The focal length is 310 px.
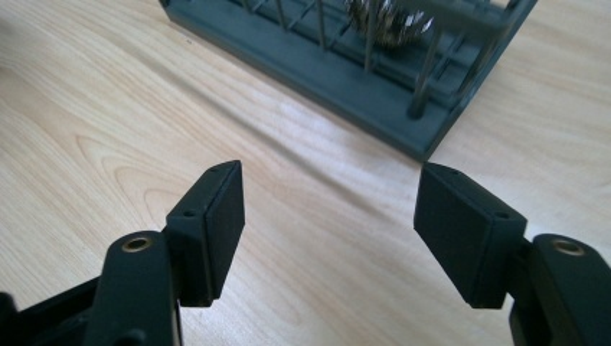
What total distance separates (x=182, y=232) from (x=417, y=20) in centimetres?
16.0

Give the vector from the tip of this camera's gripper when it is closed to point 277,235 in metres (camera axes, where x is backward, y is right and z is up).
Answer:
(-0.068, -0.025, -0.030)

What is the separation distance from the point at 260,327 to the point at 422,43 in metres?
0.183

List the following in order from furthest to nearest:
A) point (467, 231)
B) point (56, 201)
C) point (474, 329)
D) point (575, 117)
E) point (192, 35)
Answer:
point (192, 35), point (56, 201), point (575, 117), point (474, 329), point (467, 231)

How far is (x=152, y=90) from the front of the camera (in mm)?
230

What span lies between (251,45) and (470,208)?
185 mm

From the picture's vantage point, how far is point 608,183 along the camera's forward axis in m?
0.168

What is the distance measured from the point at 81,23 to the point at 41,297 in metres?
0.221

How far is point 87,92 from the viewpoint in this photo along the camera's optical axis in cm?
23.8

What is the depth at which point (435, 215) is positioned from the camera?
0.302ft

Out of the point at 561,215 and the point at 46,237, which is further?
the point at 46,237

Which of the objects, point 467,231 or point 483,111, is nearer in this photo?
point 467,231

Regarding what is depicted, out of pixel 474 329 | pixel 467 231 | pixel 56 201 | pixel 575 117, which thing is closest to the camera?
pixel 467 231

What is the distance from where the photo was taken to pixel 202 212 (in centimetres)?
7.1

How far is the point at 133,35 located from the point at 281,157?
0.171 m

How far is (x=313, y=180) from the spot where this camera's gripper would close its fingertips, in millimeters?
77

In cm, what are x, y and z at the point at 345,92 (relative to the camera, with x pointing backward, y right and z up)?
(-19.0, 2.4, 4.8)

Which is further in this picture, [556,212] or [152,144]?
[152,144]

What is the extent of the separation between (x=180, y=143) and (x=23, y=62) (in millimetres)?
173

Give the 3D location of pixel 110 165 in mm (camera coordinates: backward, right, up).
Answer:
(-212, -132, 5)

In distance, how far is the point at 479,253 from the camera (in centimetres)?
7.3

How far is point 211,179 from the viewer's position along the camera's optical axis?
89mm

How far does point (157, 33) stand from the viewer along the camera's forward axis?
0.251 m

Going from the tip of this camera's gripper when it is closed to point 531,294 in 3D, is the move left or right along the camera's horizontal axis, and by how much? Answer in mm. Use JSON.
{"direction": "right", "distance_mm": 39}

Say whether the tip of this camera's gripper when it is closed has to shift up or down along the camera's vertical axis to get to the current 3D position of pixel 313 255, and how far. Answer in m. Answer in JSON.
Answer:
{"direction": "down", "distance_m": 0.040}

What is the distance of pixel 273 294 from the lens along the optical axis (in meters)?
0.169

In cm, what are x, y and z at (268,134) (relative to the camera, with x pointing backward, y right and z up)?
(-20.5, -2.4, 2.5)
